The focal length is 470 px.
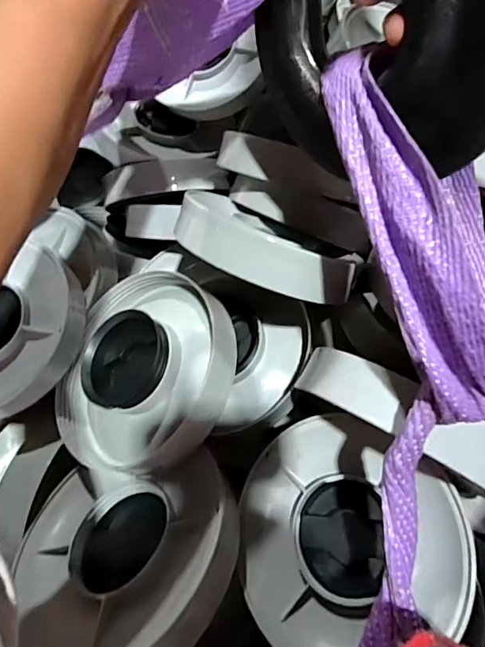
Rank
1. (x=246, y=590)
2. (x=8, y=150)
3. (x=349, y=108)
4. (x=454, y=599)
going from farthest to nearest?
1. (x=246, y=590)
2. (x=454, y=599)
3. (x=349, y=108)
4. (x=8, y=150)

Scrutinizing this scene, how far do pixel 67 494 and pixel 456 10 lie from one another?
411 mm

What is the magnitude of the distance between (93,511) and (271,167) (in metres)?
0.298

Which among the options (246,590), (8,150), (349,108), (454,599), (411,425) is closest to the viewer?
(8,150)

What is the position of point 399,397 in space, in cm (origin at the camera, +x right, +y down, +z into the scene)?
(9.2, 4.1, 28.1)

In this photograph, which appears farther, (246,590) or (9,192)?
(246,590)

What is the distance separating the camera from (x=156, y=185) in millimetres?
456

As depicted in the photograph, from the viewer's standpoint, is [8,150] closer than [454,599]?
Yes

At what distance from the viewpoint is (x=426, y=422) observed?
25.2cm

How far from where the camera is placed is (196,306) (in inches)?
15.52

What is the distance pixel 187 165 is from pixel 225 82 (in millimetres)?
102

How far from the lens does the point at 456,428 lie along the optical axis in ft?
0.935

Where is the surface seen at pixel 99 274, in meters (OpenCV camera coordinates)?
(-0.132, -0.049, 0.435)

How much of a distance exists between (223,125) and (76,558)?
431 mm

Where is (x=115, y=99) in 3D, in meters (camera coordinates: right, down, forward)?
(-0.104, -0.185, 0.361)

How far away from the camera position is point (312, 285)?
322 millimetres

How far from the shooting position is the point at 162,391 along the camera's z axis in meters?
0.371

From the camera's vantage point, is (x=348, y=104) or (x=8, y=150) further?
(x=348, y=104)

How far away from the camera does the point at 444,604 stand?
0.311 metres

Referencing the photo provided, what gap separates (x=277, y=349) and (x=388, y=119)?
0.758 feet

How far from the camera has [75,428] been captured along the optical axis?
0.406 meters

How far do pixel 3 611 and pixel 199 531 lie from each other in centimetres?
16.5

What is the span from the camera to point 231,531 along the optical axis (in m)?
0.335
